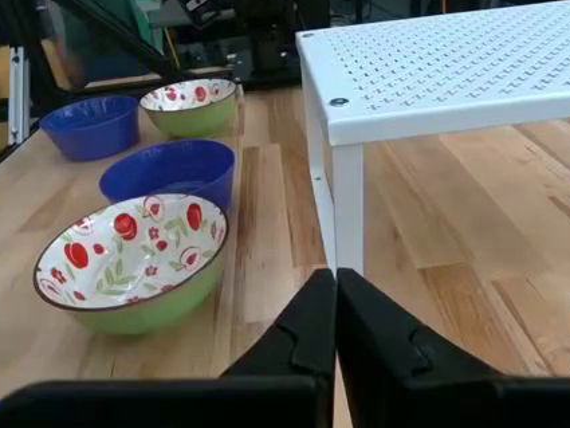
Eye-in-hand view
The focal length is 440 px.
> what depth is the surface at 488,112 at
about 201 millimeters
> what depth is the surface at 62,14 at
about 703 millimeters
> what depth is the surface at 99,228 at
about 316 millimeters
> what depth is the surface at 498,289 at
about 288 millimeters
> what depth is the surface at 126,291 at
about 312 millimeters
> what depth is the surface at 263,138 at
about 542 millimeters
